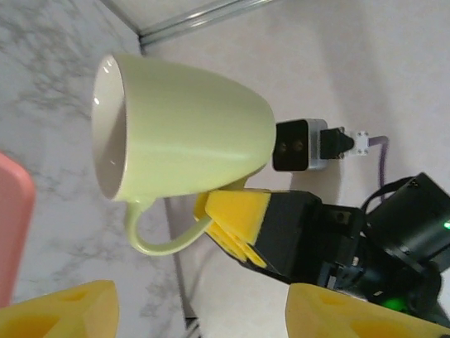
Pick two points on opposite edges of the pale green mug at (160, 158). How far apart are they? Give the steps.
True span ≈ 10.2 cm
Edge pixels: (93, 144), (244, 176)
Span in pixels = √((244 - 93)² + (176 - 144)²) = 154 px
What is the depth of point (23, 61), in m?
0.413
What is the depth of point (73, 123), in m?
0.487
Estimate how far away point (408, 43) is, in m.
0.656
